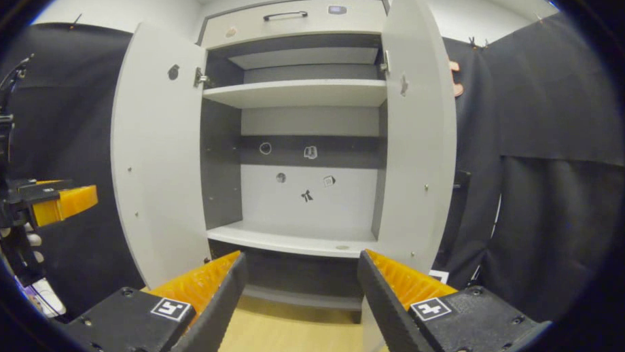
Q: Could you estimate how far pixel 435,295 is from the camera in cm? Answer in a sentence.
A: The z-distance from the camera to pixel 435,295 is 8.2 cm.
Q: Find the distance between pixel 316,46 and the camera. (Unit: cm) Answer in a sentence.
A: From where the picture was taken, pixel 316,46 is about 51.1 cm away.
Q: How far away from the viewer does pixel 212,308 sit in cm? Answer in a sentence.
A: In this image, the depth of pixel 212,308 is roughly 7.7 cm.
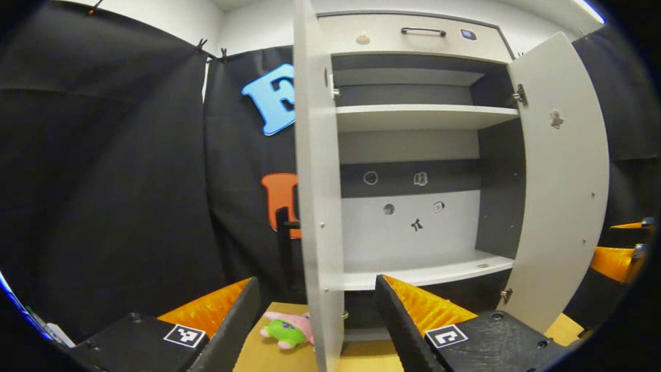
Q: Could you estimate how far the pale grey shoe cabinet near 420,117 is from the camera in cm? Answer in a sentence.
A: The z-distance from the camera to the pale grey shoe cabinet near 420,117 is 48.5 cm.
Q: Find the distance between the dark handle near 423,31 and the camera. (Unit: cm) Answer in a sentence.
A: From where the picture was taken, the dark handle near 423,31 is about 39.1 cm away.
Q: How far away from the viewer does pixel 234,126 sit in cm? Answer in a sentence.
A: In this image, the depth of pixel 234,126 is roughly 86.4 cm.
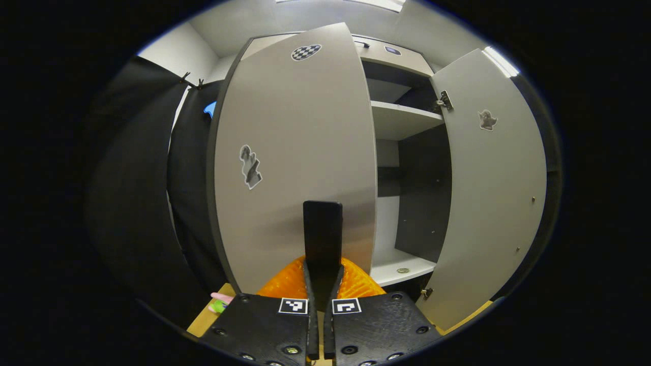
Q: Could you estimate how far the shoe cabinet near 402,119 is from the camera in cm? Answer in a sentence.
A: The z-distance from the camera to the shoe cabinet near 402,119 is 31.0 cm.
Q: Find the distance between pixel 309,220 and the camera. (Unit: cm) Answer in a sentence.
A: From where the picture was taken, pixel 309,220 is about 13.0 cm away.
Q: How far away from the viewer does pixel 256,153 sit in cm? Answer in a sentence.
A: In this image, the depth of pixel 256,153 is roughly 18.5 cm.
